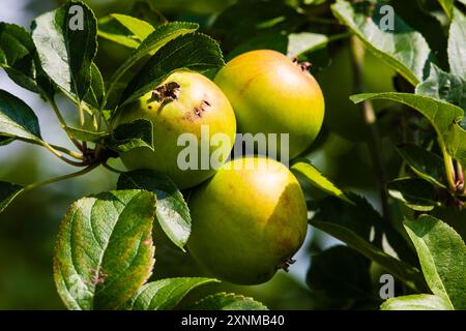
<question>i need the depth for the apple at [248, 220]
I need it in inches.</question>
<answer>23.3 in from the camera.</answer>
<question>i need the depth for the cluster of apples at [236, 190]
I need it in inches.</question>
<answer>23.5 in from the camera.</answer>
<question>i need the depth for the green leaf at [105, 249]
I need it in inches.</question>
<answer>21.7 in from the camera.</answer>
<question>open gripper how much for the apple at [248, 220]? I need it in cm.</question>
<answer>Maybe 6.2 cm.</answer>
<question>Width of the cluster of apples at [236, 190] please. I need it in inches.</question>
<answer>Best guess: 4.5 in.</answer>
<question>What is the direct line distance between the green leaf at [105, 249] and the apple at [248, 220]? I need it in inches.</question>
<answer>Roughly 3.2 in in a straight line.</answer>
